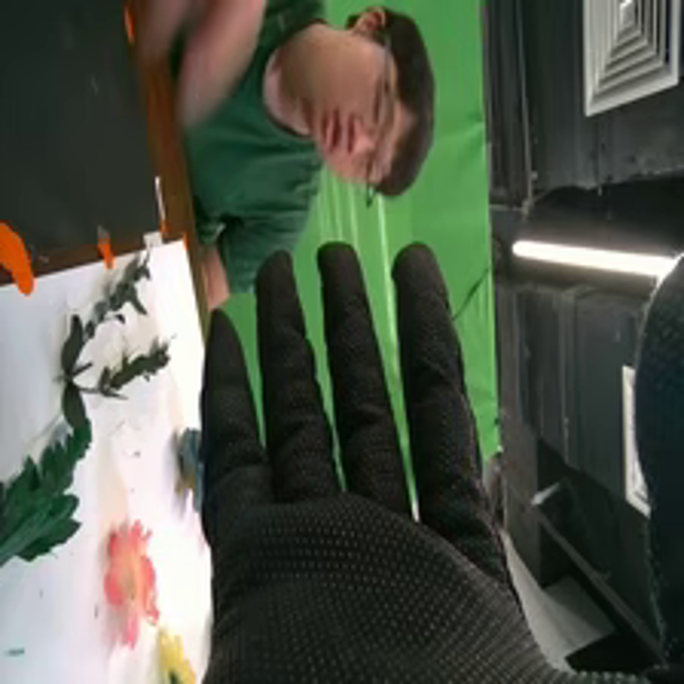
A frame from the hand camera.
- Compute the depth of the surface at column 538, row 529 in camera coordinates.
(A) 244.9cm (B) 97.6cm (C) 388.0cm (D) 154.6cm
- (A)
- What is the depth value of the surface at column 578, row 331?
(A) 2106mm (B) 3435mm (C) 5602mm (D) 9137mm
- (A)
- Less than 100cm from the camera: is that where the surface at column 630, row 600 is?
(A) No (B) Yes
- (A)
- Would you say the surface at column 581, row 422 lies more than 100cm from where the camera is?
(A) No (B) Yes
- (B)
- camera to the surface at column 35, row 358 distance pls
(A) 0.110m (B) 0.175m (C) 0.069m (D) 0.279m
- (B)
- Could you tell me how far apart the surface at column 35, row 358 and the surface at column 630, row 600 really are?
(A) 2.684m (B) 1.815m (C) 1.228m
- (A)
